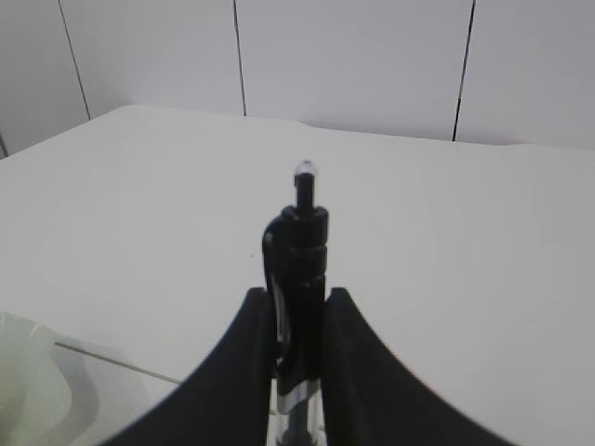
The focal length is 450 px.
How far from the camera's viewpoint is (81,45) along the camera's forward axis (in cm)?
103.7

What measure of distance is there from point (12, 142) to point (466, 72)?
1.219 metres

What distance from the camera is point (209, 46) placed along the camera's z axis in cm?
91.7

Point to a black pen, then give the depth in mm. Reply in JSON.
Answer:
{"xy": [298, 251], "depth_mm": 106}

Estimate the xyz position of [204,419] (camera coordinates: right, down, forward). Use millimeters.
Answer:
(-13, 30, 64)

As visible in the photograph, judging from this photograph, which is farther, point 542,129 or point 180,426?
point 542,129

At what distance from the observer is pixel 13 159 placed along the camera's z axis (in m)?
0.791

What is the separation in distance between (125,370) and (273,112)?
0.655m

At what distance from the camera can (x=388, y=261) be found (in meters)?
0.489

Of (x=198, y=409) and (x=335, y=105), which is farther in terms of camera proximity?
(x=335, y=105)

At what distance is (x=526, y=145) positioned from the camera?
0.750 meters

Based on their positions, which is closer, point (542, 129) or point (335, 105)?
point (542, 129)

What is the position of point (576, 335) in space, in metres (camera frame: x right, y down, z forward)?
(0.233, 0.110, 0.386)

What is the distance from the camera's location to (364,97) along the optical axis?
843mm

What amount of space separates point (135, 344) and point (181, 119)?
0.640 metres

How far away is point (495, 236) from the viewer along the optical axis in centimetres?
52.3

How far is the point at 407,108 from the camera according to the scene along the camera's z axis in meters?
0.819

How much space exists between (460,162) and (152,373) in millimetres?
538
